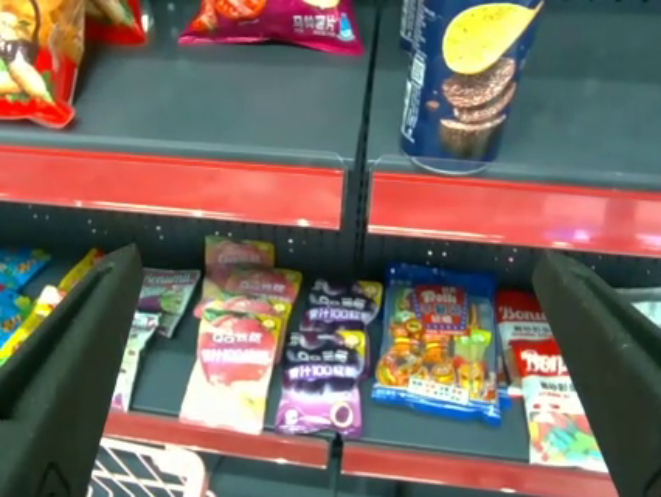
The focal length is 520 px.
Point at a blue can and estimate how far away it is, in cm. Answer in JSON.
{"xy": [475, 36], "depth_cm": 26.9}
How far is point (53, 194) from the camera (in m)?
0.380
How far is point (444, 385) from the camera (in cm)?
65.0
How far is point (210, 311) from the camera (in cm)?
72.2
